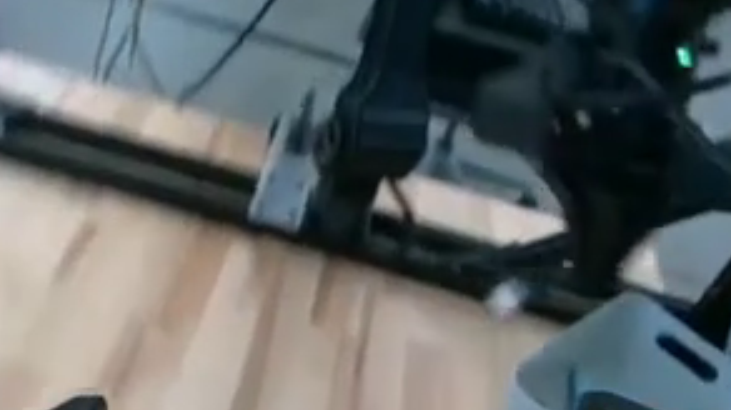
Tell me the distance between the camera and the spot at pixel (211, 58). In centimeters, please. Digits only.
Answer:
275.6
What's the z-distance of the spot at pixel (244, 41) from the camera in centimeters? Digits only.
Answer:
294.6
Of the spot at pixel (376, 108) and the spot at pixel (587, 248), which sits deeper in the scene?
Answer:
spot at pixel (376, 108)
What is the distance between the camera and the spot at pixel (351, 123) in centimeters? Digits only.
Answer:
69.9
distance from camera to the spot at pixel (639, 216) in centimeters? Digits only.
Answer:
44.6
